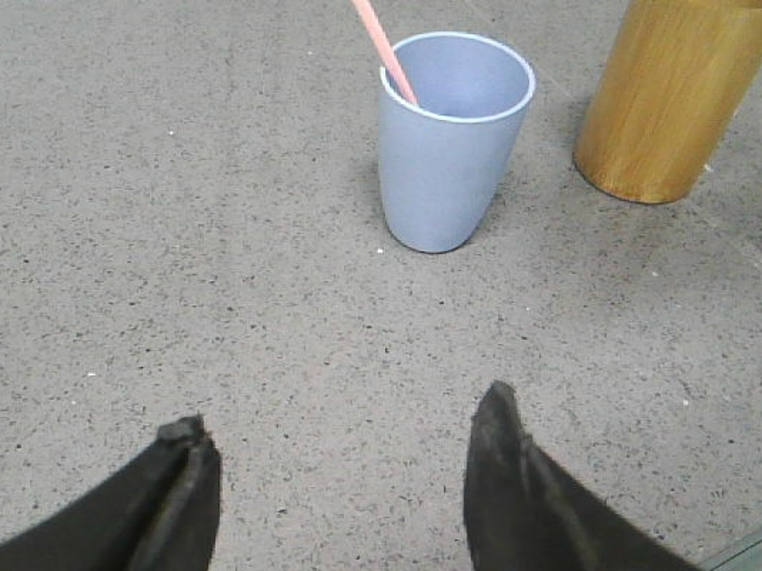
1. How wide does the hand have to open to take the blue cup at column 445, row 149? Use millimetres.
About 72 mm.
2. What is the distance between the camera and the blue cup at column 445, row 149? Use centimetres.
About 34.4 cm.
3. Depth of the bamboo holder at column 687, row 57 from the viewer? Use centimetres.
About 38.1 cm.
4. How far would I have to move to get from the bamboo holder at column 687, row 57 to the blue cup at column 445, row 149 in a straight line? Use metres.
About 0.151 m.
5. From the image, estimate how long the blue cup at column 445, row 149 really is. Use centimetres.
About 11.7 cm.
